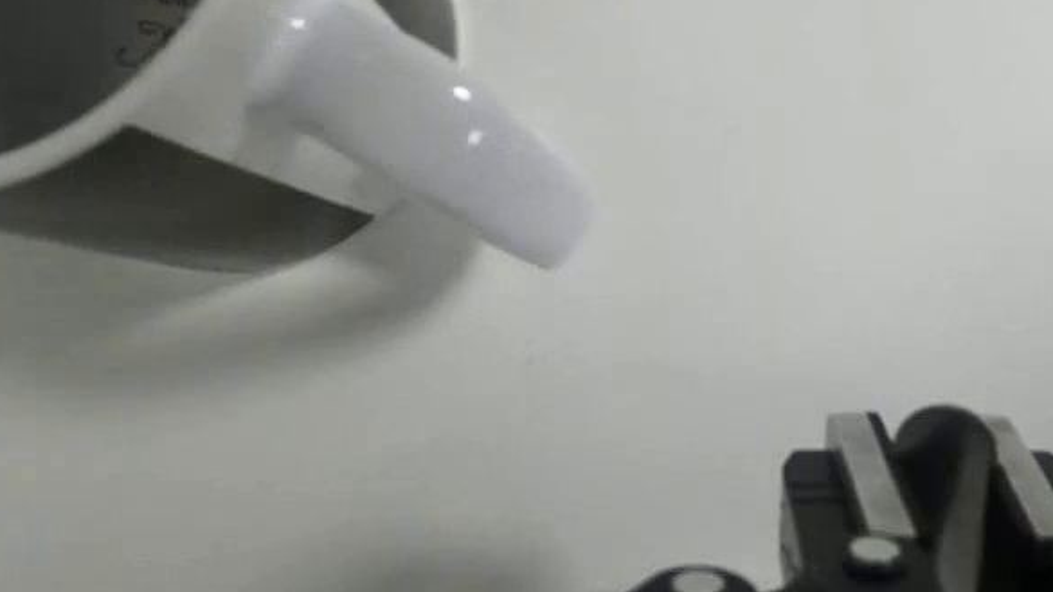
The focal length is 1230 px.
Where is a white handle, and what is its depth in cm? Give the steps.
Pixel: (350, 83)
Endpoints: (389, 177), (470, 77)
Apparent size = √((470 − 389)² + (177 − 77)²) = 129 px
True size ≈ 1.7 cm
Distance from the camera = focal length × true size / apparent size = 1230 × 1.7 / 129 = 16.2 cm
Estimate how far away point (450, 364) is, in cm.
23.6
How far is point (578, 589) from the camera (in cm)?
23.4
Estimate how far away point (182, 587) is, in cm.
23.7
